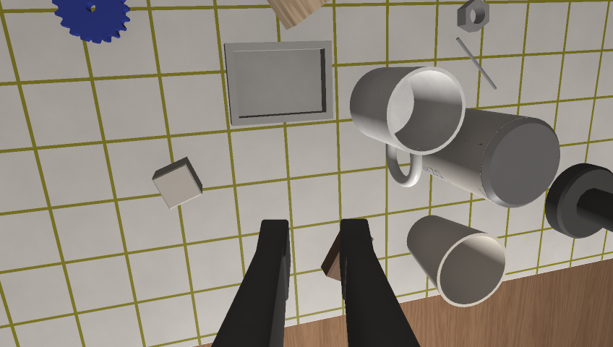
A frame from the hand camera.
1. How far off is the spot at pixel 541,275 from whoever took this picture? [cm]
157.6 centimeters.
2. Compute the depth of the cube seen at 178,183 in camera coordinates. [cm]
31.9 centimeters.
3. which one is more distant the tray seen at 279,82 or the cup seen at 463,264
The cup.
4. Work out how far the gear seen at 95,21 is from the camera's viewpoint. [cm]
28.9 centimeters.
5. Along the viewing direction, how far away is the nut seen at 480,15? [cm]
37.4 centimeters.
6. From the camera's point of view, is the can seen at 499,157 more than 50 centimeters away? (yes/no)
No.
